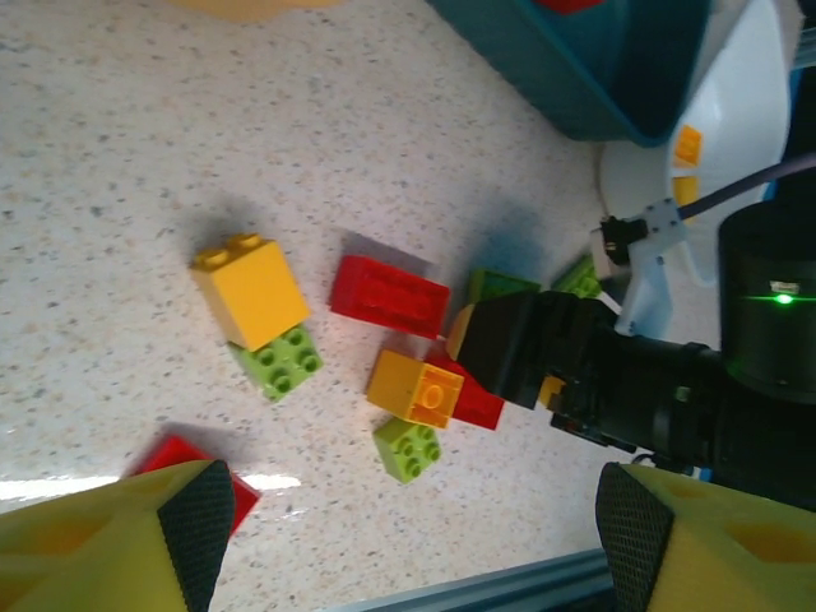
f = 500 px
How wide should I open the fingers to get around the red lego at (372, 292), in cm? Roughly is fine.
Looks like 3 centimeters.
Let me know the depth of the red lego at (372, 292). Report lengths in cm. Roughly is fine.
Approximately 26 centimeters.
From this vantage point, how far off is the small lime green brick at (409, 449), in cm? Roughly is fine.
Around 29 centimeters.
